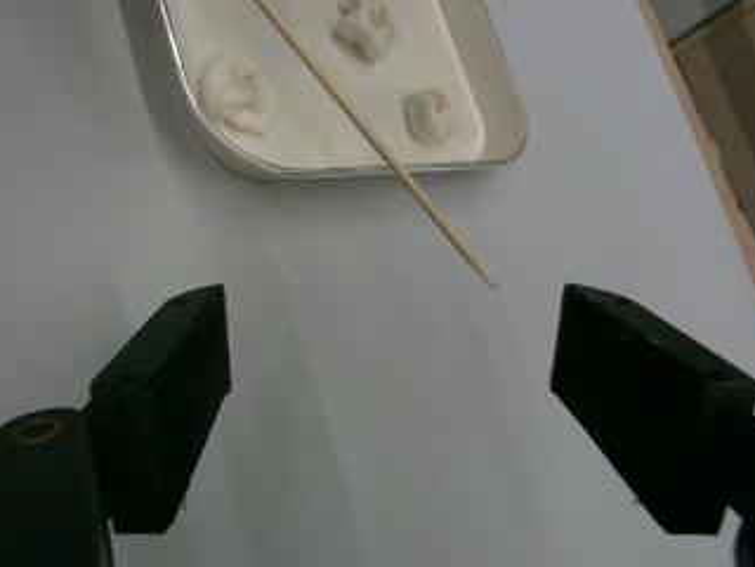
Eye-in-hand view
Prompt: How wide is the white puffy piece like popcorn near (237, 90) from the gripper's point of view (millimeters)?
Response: 22 mm

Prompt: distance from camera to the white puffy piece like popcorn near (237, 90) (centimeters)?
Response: 15.2 cm

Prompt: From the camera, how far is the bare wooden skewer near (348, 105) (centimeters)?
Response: 17.0 cm

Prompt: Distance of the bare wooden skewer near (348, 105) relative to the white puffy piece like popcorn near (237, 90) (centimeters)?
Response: 3.8 cm

